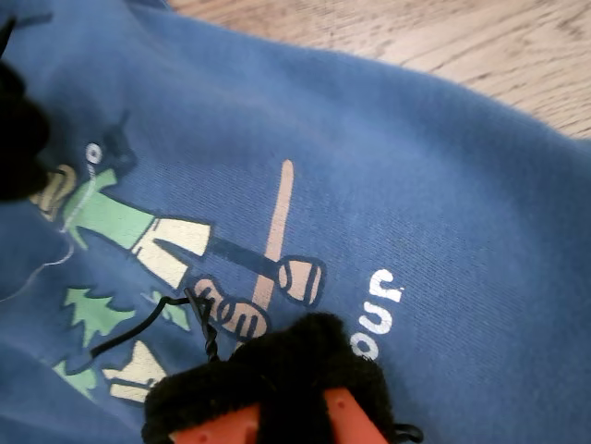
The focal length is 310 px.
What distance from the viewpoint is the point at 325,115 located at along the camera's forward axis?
0.118 meters

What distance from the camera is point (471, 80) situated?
0.123m

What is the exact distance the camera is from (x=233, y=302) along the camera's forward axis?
11.2 centimetres

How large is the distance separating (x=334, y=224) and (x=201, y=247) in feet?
0.161

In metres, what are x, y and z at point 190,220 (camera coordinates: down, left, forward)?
(0.000, 0.030, 0.118)

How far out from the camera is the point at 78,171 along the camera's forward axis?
13.1cm

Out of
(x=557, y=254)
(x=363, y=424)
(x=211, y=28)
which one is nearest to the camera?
(x=363, y=424)

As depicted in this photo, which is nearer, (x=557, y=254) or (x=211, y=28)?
(x=557, y=254)

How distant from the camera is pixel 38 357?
0.405 feet

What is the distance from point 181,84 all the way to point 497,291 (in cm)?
13.3

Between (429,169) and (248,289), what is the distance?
75mm

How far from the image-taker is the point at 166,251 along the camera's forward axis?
0.388 feet

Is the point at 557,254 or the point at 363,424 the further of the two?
the point at 557,254

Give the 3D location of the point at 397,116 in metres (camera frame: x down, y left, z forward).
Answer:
(-0.038, -0.046, 0.113)

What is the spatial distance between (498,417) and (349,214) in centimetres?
7.8

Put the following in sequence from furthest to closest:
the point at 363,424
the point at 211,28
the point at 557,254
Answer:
the point at 211,28 > the point at 557,254 > the point at 363,424

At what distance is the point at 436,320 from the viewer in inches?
3.94

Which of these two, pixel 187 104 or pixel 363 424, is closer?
pixel 363 424

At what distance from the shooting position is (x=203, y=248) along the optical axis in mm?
116

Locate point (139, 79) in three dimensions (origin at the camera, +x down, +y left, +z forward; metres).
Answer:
(-0.057, 0.052, 0.126)

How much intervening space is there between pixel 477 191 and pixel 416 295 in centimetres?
4.0

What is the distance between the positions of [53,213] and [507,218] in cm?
16.9

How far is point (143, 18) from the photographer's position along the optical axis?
0.139 meters
